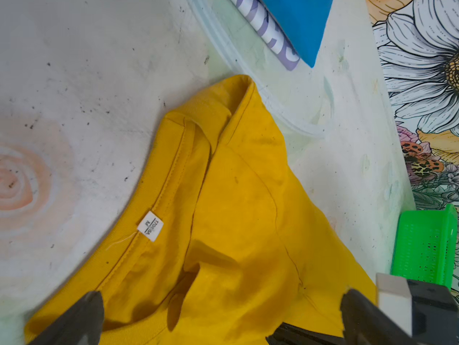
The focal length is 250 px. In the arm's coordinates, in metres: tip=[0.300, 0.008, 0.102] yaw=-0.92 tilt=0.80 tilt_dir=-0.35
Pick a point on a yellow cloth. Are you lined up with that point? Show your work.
Yellow cloth: at (248, 263)
Going straight down, the gripper lands at: (129, 241)
Gap right in the picture ≈ 0.112 m
Gap up in the picture ≈ -0.046 m
Picture right, in the arm's axes = (cos(yaw), sin(yaw)) = (cos(-0.92), sin(-0.92)) = (0.606, -0.796)
Picture up, in the arm's axes = (-sin(yaw), cos(yaw)) = (0.796, 0.606)
Move = gap right × picture right + gap up × picture up = 0.112 × (0.606, -0.796) + (-0.046) × (0.796, 0.606) = (0.031, -0.117) m
Goal = tip + move = (0.300, 0.008) + (0.031, -0.117) = (0.331, -0.109) m
Length of the move = √(0.031² + (-0.117)²) = 0.121 m
Lined up (within 0.02 m)? 0.121 ≥ 0.02, so no
